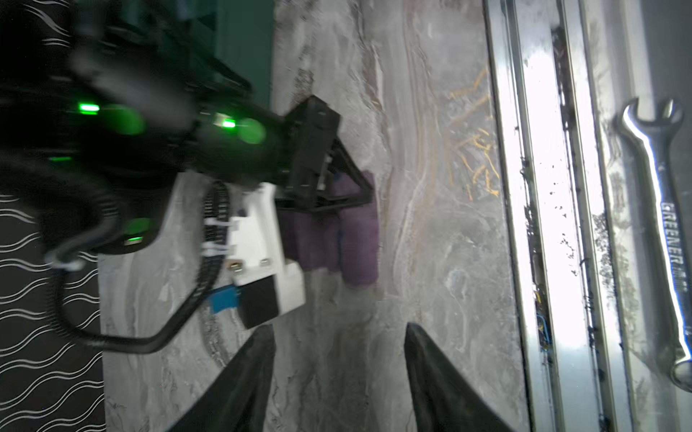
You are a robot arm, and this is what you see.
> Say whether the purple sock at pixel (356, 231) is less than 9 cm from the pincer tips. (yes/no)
no
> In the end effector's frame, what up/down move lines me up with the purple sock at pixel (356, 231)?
down: 5.0 cm
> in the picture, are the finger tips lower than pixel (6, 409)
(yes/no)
no
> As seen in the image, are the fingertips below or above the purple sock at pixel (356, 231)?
below
